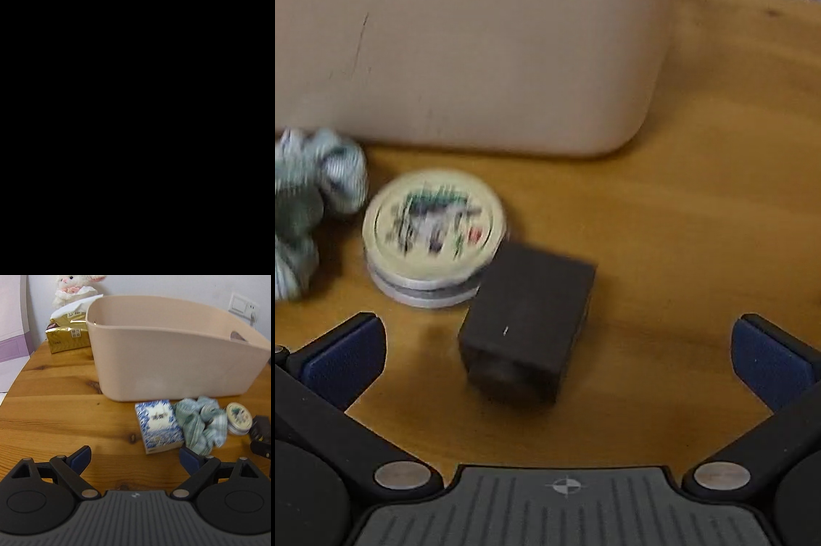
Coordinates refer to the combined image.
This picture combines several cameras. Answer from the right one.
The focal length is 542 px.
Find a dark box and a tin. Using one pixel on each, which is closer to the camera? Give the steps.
Dark box: pixel (526, 337), depth ≈ 15.5 cm
Tin: pixel (434, 235), depth ≈ 19.0 cm
Depths: 15.5 < 19.0
Closer to the camera: dark box
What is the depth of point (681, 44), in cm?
32.3
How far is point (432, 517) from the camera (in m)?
0.050
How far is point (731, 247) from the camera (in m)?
0.223
